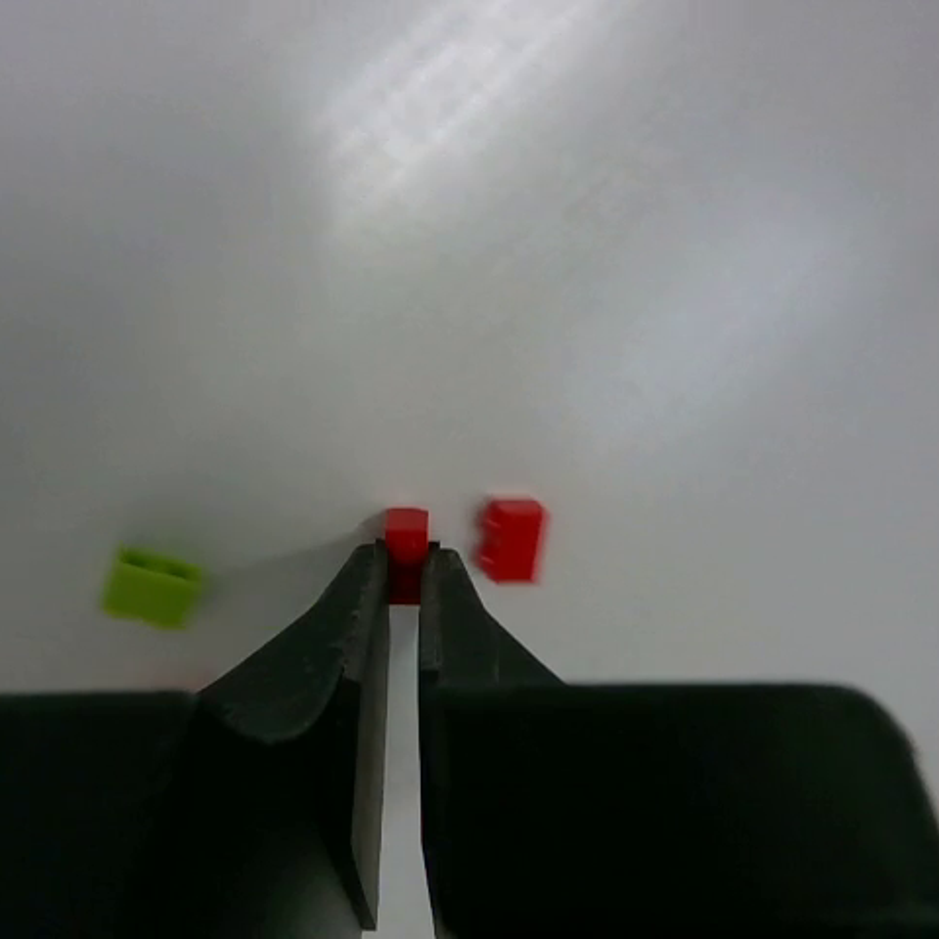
Were the green brick near [151, 587] exchanged with an item placed at the very middle of the picture, in which direction, right or left, would the green brick near [151, 587] be carried?
right
Which direction should a lid resting on the small red plastic brick near [511, 523] be shifted in the image to cover the green brick near [151, 587] instead, right or left?
left
